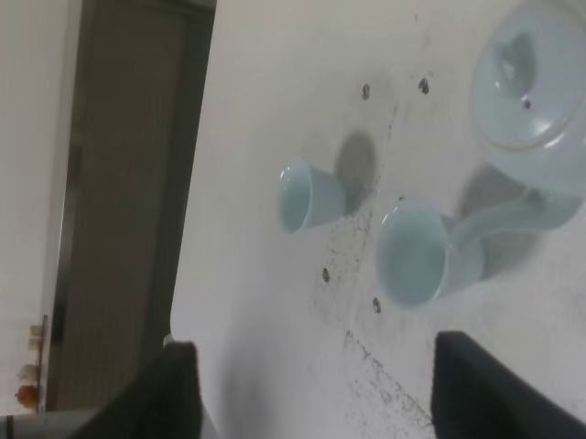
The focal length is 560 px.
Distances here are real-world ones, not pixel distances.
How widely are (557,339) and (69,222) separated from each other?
1.028 meters

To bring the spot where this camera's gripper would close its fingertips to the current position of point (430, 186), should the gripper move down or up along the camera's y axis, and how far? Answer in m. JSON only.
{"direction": "up", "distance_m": 0.050}

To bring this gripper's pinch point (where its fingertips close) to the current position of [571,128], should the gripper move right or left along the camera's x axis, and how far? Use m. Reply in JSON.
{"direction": "right", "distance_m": 0.081}

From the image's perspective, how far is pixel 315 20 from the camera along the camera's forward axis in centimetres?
47.5

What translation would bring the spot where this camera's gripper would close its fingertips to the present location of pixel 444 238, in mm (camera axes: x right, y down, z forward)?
(65, -22, 134)

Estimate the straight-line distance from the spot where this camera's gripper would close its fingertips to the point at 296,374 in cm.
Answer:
36.1

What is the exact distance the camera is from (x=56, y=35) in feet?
3.350

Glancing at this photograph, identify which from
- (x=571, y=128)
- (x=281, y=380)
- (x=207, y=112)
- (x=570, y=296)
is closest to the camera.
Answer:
(x=571, y=128)

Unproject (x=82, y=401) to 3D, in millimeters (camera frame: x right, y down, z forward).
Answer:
(-467, 397, 1238)

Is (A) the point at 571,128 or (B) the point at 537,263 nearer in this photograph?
(A) the point at 571,128

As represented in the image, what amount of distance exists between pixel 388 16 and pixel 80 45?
849 millimetres

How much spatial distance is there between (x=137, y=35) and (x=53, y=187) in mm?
342

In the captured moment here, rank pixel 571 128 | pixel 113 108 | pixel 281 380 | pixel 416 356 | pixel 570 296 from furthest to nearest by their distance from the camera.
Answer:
pixel 113 108 → pixel 281 380 → pixel 416 356 → pixel 570 296 → pixel 571 128

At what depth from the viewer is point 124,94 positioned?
1126mm

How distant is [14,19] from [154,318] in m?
0.673

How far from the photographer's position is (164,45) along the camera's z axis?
1.149 m

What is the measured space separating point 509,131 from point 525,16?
0.124ft

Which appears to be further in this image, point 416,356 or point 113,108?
point 113,108

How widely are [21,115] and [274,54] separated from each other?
2.205 feet

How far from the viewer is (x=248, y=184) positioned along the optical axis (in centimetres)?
58.7

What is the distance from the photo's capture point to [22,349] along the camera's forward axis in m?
1.136

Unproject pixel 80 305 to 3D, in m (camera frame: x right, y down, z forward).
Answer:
(-0.454, 0.178, 1.186)

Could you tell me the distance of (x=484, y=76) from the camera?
7.91 inches

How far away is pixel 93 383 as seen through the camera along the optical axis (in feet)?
4.080

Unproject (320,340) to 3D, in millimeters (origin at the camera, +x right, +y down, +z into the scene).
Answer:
(19, 93, 434)

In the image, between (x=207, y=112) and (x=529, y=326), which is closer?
(x=529, y=326)

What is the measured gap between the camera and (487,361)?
0.331ft
